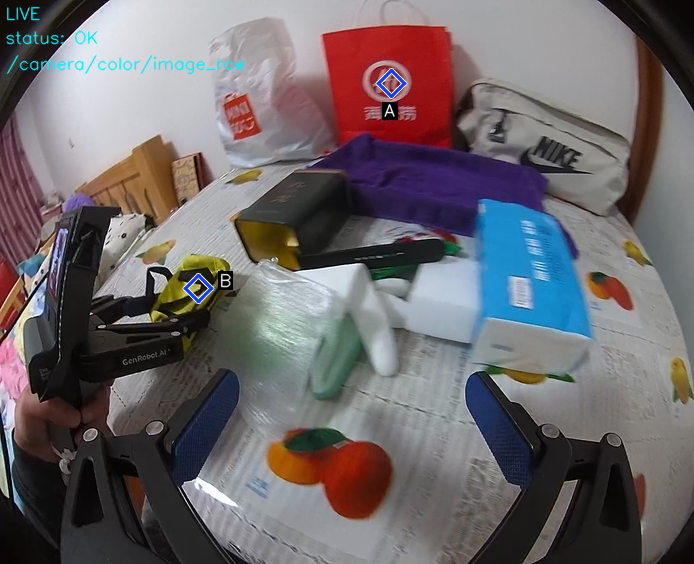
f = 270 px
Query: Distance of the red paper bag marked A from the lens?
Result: Roughly 36.4 cm.
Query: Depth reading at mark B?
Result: Mark B sits about 23.9 cm away.
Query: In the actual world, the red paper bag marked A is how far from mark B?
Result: Straight line: 45.3 cm.
